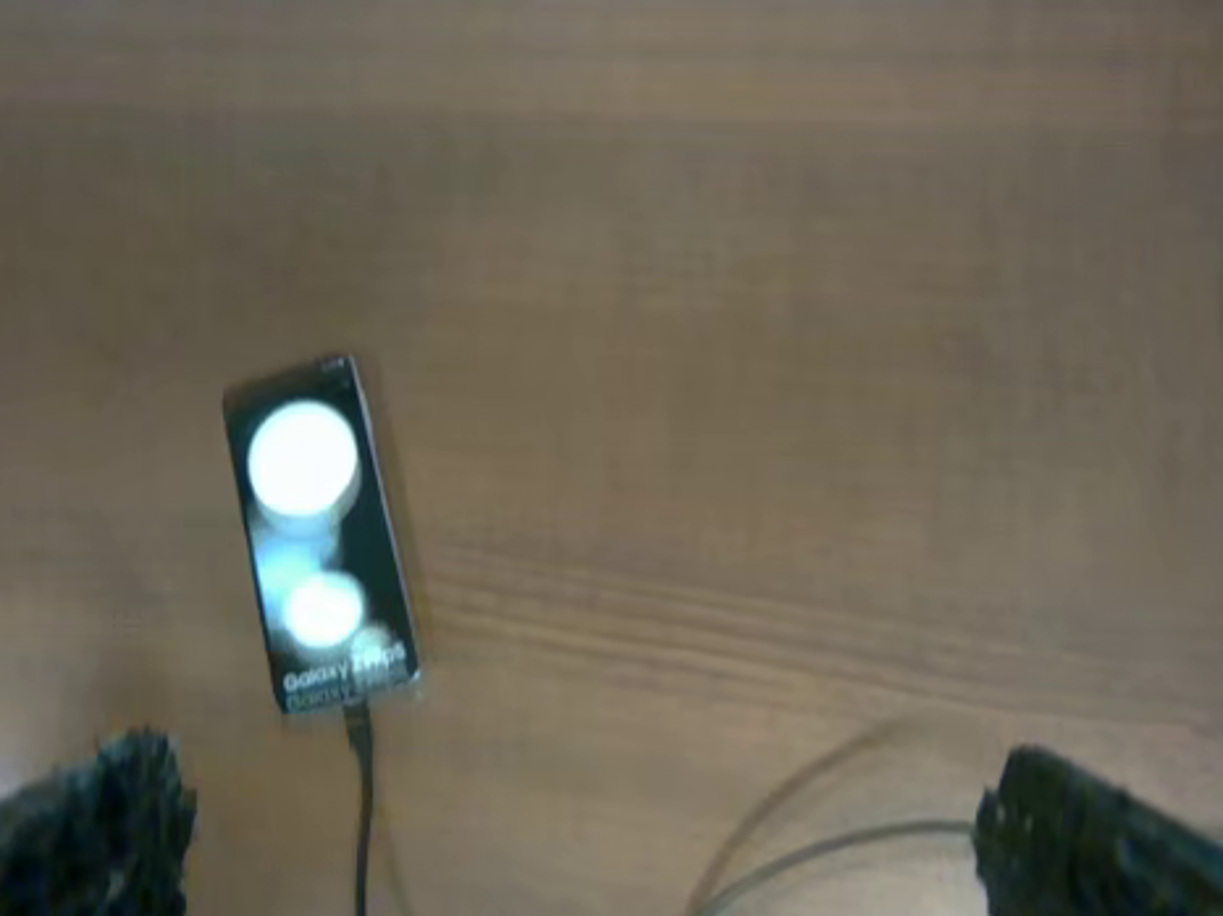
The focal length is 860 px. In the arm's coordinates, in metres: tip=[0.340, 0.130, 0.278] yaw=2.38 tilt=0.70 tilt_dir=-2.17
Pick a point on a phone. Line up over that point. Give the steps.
Phone: pixel (334, 612)
Going straight down, the gripper lands at: (685, 722)
Gap right in the picture: about -0.160 m
Gap up in the picture: about 0.048 m
Picture right, in the arm's axes = (cos(yaw), sin(yaw)) = (cos(2.38), sin(2.38)) = (-0.724, 0.690)
Picture up, in the arm's axes = (-sin(yaw), cos(yaw)) = (-0.690, -0.724)
Move = gap right * picture right + gap up * picture up = -0.160 * (-0.724, 0.690) + 0.048 * (-0.690, -0.724) = (0.083, -0.145) m
Goal = tip + move = (0.340, 0.130) + (0.083, -0.145) = (0.423, -0.015) m
Length of the move = sqrt(0.083^2 + (-0.145)^2) = 0.167 m
Lined up before the move (within 0.02 m)? 0.167 >= 0.02, so no
